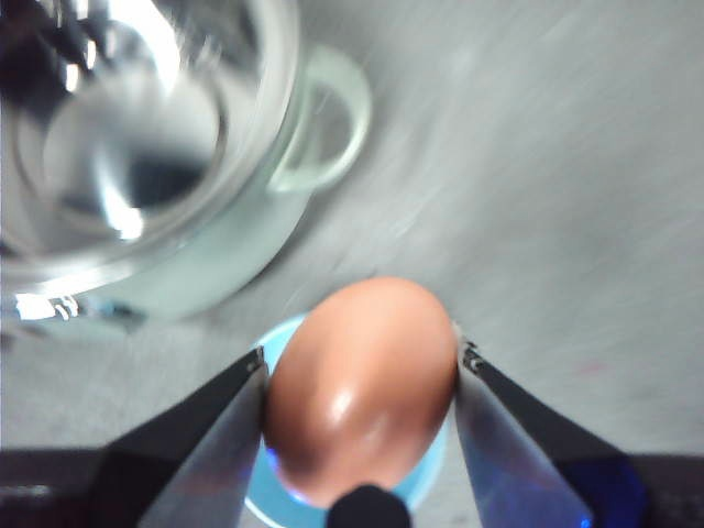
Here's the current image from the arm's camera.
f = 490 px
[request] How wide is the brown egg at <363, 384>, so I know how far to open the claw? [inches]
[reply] About 1.6 inches.
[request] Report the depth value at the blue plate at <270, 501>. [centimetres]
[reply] About 26.8 centimetres.
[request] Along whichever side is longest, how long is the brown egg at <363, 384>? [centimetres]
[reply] About 5.7 centimetres.
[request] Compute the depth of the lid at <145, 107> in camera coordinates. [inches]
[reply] About 12.7 inches.
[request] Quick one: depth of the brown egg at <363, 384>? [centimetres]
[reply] About 10.5 centimetres.
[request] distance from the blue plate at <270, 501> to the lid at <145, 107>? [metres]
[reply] About 0.252 metres.
